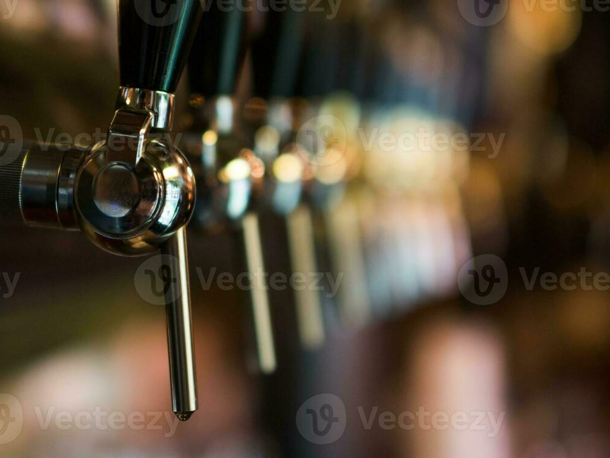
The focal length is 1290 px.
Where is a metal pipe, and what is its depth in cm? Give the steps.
Pixel: (179, 326)
Opposite edges: (176, 233), (184, 419)
Span in pixels = √((184 - 176)² + (419 - 233)²) = 186 px
Physical span ≈ 8.8 cm
Distance = focal length · physical span / span in pixels = 1290 · 8.8 / 186 = 61.0 cm
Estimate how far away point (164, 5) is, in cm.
57.6
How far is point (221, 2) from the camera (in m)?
0.707
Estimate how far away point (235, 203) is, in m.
0.736
